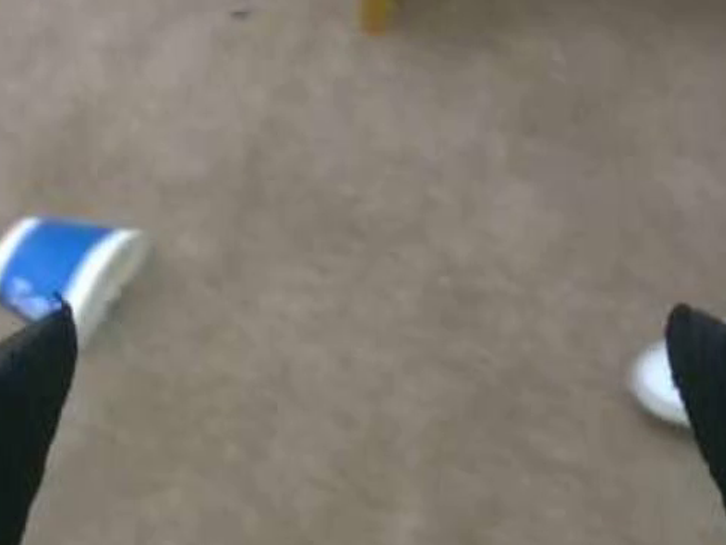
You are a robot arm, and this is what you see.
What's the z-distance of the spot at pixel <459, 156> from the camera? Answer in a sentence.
Its depth is about 76.7 cm.
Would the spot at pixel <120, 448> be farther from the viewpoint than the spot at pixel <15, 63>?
no
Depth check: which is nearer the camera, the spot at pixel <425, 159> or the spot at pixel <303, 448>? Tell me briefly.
Looks like the spot at pixel <303, 448>.
